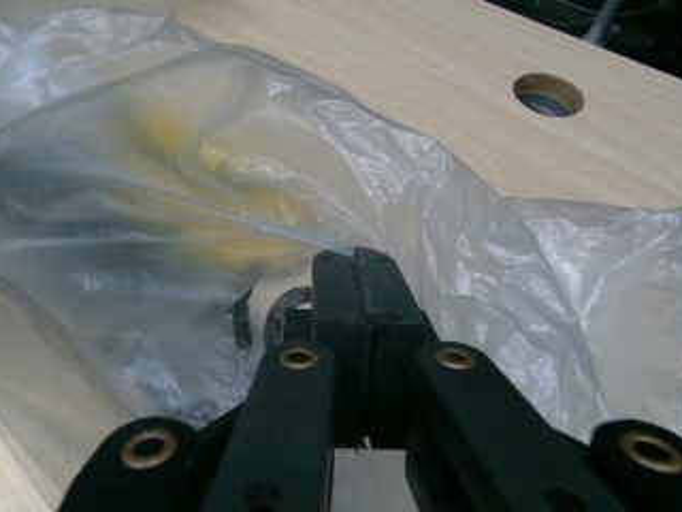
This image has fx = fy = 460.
What is the distance between the camera and point (x=578, y=88)? Use a full sentence.
Point (x=578, y=88) sits 13.7 inches from the camera.

What is the distance between the camera and point (x=26, y=446)? Use a full sentence.
Point (x=26, y=446) sits 7.3 inches from the camera.

What is the distance between the camera and point (x=521, y=52)? Use a full sentence.
Point (x=521, y=52) sits 14.5 inches from the camera.

What is the distance between the camera and point (x=467, y=45)? Use a full sentence.
Point (x=467, y=45) sits 14.5 inches from the camera.

What is the distance between the camera and point (x=563, y=163)? Use a full sentence.
Point (x=563, y=163) sits 11.9 inches from the camera.

What is the distance between the camera and point (x=529, y=60)? Use a full sentence.
Point (x=529, y=60) sits 14.3 inches from the camera.

Between point (x=644, y=99) and point (x=529, y=60), how far is it? Use a full sentence.
The distance separating point (x=529, y=60) and point (x=644, y=99) is roughly 3.3 inches.

So is point (x=644, y=99) further from the camera than 9 inches, would you say? (yes/no)
Yes

